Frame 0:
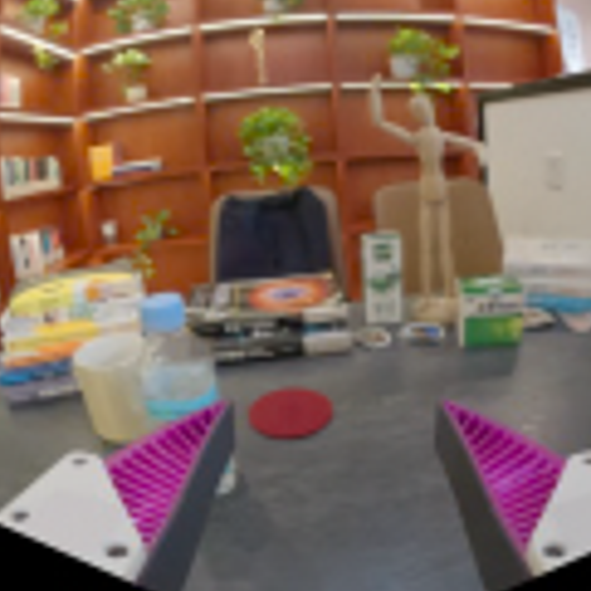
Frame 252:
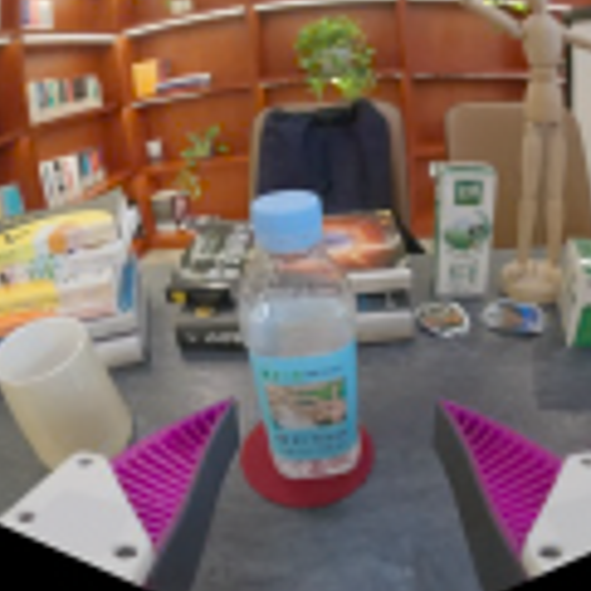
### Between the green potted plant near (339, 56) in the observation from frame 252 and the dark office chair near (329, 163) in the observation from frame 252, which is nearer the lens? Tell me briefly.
The dark office chair, by the look of it.

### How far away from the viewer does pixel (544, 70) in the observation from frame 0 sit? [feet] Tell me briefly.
About 7.5 feet.

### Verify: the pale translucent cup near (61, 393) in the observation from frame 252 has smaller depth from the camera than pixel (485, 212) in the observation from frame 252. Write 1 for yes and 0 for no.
1

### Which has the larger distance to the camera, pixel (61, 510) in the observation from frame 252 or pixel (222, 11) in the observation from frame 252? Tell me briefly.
Pixel (222, 11) in the observation from frame 252 lies farther out.

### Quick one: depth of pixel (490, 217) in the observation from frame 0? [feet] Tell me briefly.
4.0 feet, roughly.

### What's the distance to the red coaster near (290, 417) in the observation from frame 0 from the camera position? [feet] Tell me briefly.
1.4 feet from the camera.

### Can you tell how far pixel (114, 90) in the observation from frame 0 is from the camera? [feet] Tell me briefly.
Pixel (114, 90) in the observation from frame 0 sits about 7.5 feet away.

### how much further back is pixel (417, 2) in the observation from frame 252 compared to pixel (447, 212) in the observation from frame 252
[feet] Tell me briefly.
The gap is 4.8 feet.

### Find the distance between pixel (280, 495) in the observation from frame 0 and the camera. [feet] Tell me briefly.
About 1.1 feet from the camera.

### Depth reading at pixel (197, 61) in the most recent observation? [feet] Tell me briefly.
That's 7.0 feet.

